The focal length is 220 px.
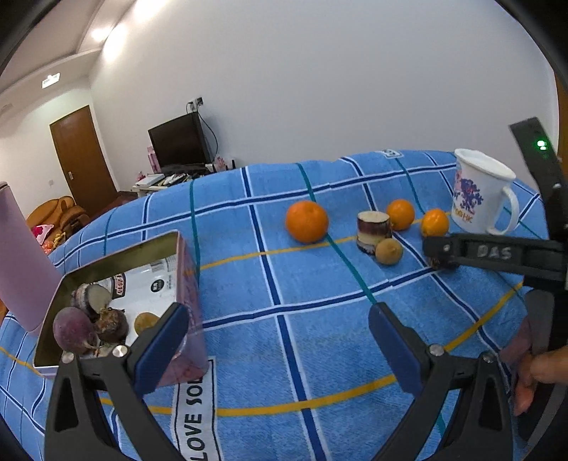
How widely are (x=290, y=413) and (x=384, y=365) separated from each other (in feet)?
0.234

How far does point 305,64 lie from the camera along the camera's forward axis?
0.903m

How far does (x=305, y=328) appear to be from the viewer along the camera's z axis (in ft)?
0.517

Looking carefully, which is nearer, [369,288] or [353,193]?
[369,288]

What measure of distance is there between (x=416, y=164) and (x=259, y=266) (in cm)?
28.6

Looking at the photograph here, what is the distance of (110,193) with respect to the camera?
3.200m

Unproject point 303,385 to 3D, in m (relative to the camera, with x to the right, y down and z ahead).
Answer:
(0.016, 0.094, 0.120)

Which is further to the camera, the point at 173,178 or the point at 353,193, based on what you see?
the point at 173,178

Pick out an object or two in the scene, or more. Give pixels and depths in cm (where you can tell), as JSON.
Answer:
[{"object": "pink tin", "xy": [185, 255], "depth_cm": 20.6}, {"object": "small brown fruit", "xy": [389, 251], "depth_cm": 18.6}, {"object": "lilac tumbler", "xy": [21, 262]}]

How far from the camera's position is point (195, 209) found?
27.3 cm

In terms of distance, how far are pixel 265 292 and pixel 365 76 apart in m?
1.180

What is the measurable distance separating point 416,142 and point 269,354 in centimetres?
120.3

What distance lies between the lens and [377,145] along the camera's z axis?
3.323ft

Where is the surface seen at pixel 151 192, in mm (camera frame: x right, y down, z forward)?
(-1268, -507, 1865)

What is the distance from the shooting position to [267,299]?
0.609 ft

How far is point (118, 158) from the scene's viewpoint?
2.663 metres

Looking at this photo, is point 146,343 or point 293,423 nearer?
point 146,343

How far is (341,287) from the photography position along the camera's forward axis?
0.608ft
